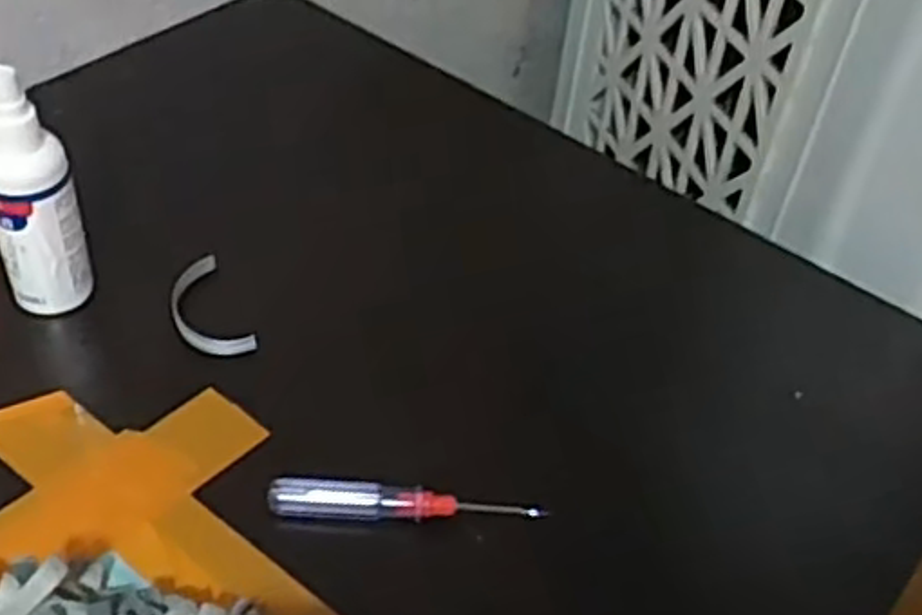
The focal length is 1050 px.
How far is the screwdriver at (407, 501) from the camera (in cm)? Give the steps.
Edges: (266, 497), (543, 508)
Actual span across the view: about 12.4 cm
Span in pixels = sqrt((543 - 266)^2 + (508 - 497)^2) = 277 px
Depth = focal length * actual span / span in pixels = 1050 * 12.4 / 277 = 47.0 cm
